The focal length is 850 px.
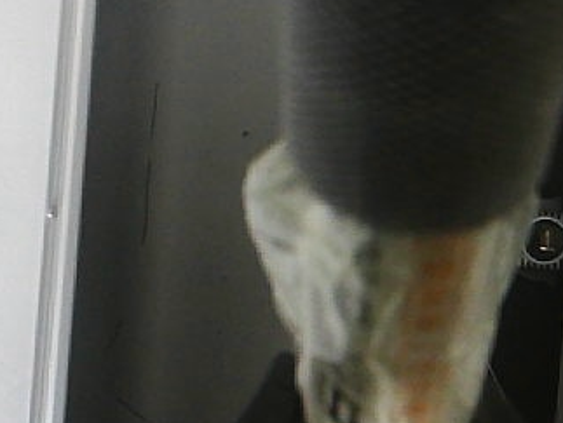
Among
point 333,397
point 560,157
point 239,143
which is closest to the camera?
point 333,397

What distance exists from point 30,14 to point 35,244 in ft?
0.331

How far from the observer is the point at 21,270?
396 millimetres

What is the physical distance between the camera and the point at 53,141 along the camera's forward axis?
40.2 centimetres

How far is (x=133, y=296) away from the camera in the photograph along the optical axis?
1.113 m

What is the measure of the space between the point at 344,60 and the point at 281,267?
0.028 m

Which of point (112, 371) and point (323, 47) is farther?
point (112, 371)

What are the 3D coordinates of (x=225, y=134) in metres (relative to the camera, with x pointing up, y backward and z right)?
(0.097, -1.097, -0.069)

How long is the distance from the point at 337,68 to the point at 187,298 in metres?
1.046

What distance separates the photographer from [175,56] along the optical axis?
1.106m

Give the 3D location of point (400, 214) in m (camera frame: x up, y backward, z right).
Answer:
(0.000, -0.077, 0.011)

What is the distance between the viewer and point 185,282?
1105mm

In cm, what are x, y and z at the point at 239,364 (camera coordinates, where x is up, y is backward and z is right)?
(-19.5, -109.7, -5.2)

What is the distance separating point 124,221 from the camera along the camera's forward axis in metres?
1.113

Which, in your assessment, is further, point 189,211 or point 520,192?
point 189,211

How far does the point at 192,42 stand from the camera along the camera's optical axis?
1103 mm

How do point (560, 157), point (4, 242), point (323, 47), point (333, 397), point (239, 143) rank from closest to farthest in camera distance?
point (323, 47), point (333, 397), point (4, 242), point (560, 157), point (239, 143)

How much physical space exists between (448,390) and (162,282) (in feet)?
3.387

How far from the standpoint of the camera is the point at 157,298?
1109mm

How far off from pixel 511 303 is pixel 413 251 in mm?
881

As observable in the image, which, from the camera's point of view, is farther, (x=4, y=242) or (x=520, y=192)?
(x=4, y=242)

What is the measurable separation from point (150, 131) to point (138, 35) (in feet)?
0.398

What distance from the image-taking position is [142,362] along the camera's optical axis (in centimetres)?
111.3
